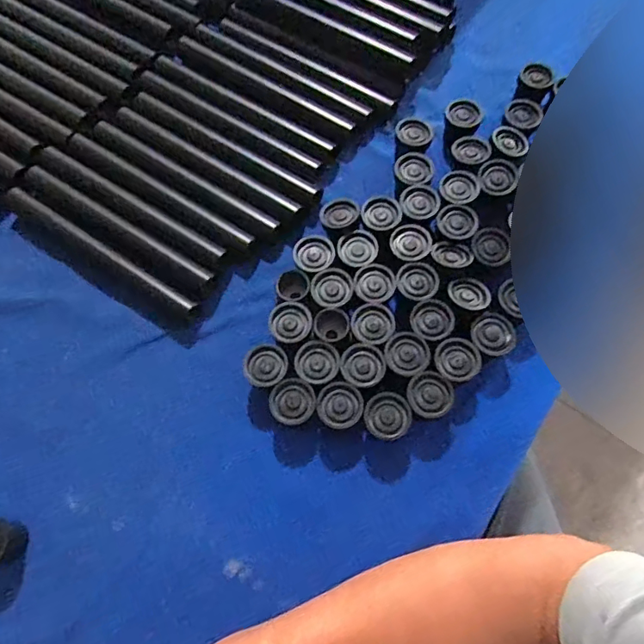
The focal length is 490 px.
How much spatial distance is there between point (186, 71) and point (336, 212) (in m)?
0.237

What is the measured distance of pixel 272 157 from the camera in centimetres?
47.1

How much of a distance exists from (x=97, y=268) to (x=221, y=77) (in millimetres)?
239

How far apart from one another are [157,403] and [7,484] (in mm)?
129

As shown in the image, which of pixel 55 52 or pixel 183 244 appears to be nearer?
pixel 183 244

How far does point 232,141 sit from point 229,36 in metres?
0.139

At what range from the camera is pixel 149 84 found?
0.499m

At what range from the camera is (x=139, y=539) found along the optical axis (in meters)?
0.368

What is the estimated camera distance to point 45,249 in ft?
1.498

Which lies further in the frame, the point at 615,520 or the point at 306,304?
the point at 615,520

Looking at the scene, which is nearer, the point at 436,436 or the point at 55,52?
the point at 436,436

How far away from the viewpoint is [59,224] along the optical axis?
44.9cm

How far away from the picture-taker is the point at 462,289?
1.312 ft

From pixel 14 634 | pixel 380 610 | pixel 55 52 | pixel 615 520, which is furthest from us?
pixel 615 520

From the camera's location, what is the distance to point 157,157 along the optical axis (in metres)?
0.473

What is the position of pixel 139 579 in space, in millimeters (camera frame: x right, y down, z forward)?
(-135, 190, 358)

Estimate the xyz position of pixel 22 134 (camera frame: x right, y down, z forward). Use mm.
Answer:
(-296, -185, 480)

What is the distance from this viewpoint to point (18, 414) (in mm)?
407

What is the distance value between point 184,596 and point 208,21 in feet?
1.809

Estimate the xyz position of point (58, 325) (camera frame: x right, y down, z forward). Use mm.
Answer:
(-236, 3, 433)

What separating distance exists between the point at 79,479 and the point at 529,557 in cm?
33.1

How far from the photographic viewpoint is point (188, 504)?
0.378 meters

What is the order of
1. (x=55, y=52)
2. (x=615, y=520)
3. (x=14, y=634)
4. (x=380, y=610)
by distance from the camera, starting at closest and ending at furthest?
(x=380, y=610)
(x=14, y=634)
(x=55, y=52)
(x=615, y=520)
